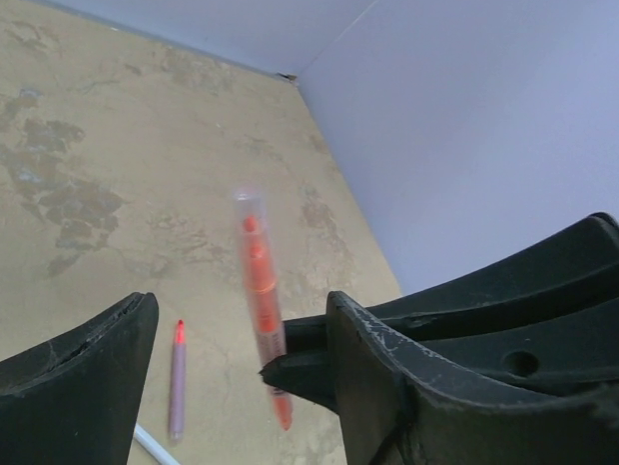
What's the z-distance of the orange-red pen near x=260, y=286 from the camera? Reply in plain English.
The depth is 0.126 m.
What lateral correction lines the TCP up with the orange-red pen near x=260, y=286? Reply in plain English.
Around 0.007 m to the right.
